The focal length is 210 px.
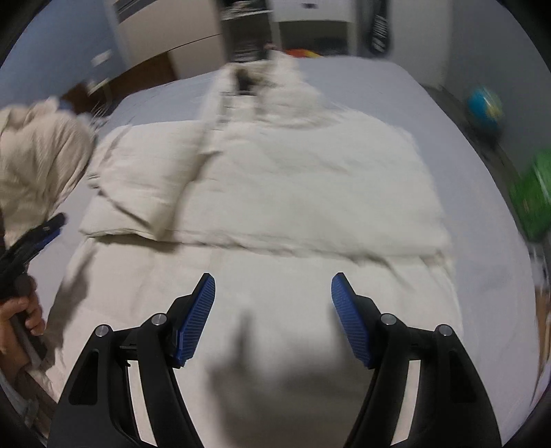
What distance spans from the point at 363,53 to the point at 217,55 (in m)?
1.198

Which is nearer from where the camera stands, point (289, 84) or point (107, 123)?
point (289, 84)

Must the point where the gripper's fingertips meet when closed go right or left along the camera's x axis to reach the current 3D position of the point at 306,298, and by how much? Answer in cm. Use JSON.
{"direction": "right", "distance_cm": 2.6}

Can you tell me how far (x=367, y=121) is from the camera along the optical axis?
0.313 meters

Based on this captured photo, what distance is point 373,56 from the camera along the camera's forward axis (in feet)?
4.074

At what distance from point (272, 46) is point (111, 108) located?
1.269 metres

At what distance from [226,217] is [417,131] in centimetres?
41.7

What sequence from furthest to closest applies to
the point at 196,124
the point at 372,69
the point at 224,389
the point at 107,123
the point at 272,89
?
1. the point at 107,123
2. the point at 372,69
3. the point at 272,89
4. the point at 196,124
5. the point at 224,389

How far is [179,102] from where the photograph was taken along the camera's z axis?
61.4 centimetres

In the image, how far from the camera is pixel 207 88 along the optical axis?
0.637 metres

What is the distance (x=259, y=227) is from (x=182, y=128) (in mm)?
174

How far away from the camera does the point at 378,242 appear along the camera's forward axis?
0.195 m

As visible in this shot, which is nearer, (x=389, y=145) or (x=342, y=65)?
(x=389, y=145)

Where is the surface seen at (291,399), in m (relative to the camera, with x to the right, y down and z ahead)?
(0.013, 0.132, 0.120)

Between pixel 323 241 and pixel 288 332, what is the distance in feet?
0.313

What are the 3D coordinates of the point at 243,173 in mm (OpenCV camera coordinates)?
(-41, -70, 283)

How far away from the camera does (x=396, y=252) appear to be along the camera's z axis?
0.182m

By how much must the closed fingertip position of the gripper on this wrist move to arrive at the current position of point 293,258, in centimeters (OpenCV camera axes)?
(1.7, -0.4, 7.6)

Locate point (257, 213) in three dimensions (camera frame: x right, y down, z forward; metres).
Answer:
(-0.020, -0.013, 0.245)

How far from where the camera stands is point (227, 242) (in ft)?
0.752

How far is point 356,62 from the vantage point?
0.621 m

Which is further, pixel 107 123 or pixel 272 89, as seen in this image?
pixel 107 123

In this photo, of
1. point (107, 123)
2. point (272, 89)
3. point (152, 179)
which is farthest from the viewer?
point (107, 123)

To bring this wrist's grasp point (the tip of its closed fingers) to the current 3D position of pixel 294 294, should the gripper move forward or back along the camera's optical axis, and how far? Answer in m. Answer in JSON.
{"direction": "forward", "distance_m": 0.050}

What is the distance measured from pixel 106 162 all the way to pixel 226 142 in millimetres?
208

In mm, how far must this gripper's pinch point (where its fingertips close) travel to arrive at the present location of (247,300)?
68

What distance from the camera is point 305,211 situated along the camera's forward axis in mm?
233
